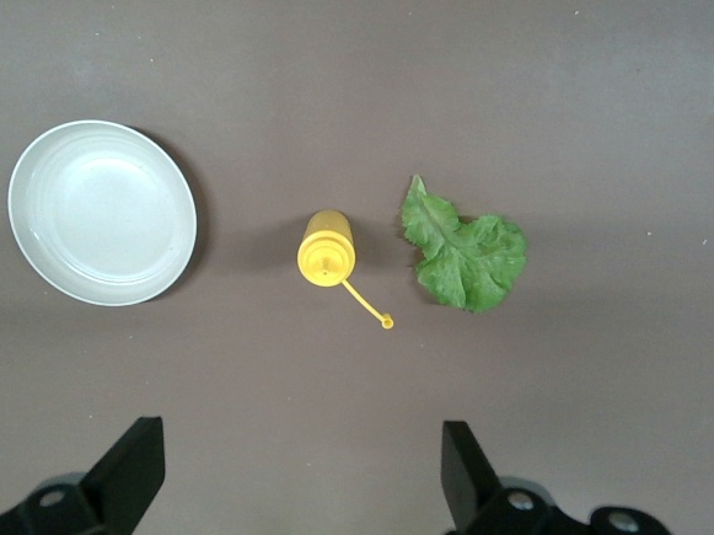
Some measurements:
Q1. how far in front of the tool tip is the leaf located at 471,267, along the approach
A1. It's 36.6 cm.

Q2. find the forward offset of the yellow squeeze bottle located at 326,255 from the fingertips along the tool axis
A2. Still 22.2 cm.

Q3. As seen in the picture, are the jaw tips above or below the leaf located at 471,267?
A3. The jaw tips appear below the leaf located at 471,267 in the picture.

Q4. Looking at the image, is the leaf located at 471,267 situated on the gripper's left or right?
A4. I'd say right.

